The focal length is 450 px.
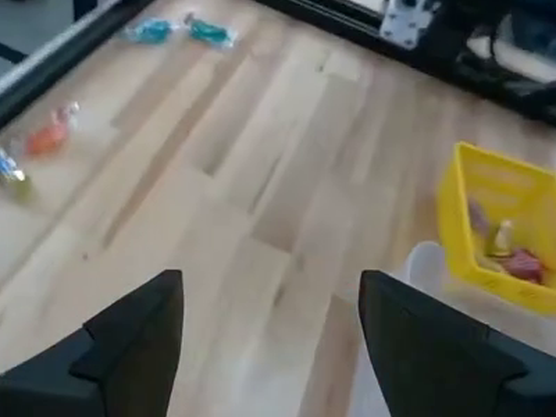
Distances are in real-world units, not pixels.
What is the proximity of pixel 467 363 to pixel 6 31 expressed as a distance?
209.6 centimetres

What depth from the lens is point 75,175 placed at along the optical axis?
1.212 ft

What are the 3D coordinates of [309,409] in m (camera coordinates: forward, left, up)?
(0.312, -0.021, -0.139)

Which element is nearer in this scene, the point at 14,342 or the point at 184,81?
the point at 14,342

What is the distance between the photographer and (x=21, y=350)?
0.907ft

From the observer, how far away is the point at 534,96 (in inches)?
24.44

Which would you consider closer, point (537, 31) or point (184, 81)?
point (184, 81)

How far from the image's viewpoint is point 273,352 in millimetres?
329

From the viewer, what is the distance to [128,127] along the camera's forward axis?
1.378 ft

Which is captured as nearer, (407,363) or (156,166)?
(407,363)

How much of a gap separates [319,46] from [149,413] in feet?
1.925

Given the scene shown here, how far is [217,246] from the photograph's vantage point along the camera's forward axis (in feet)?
1.212

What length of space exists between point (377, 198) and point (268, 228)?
126mm

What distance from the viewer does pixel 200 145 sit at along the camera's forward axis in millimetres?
434

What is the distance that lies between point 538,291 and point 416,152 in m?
0.207

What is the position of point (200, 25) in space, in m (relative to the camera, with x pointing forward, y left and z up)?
(0.545, 0.095, 0.223)

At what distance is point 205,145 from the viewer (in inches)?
17.14
